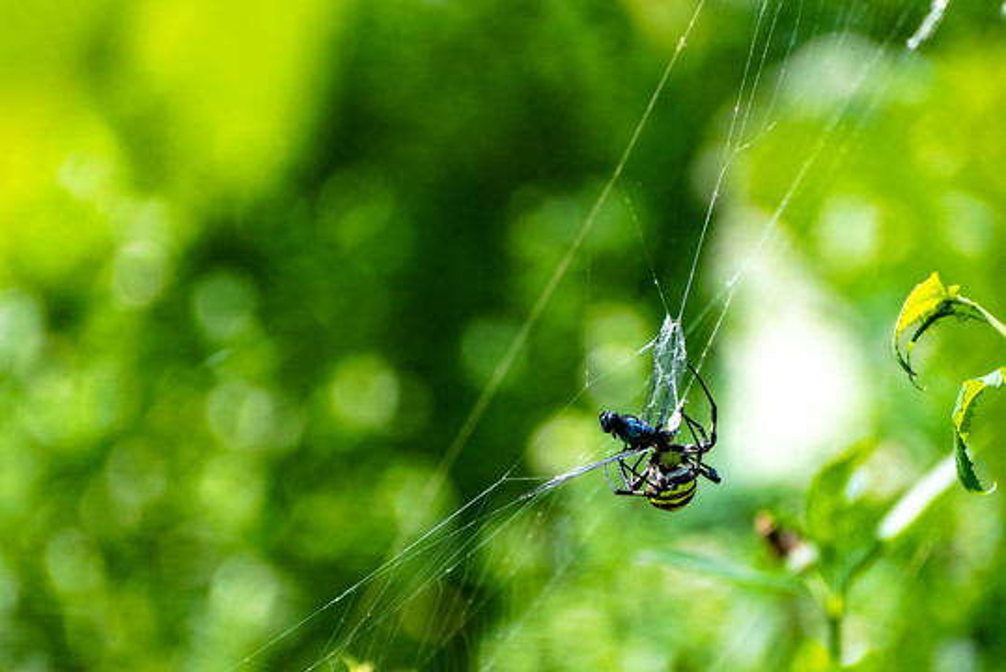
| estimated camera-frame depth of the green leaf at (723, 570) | 40.5 centimeters. |
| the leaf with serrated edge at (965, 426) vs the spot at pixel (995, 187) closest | The leaf with serrated edge at (965, 426). |
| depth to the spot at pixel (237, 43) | 52.0 centimeters. |
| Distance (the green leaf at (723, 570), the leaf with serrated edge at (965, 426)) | 12.1 centimeters. |
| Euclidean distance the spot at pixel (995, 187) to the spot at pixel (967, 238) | 2.5 centimeters. |
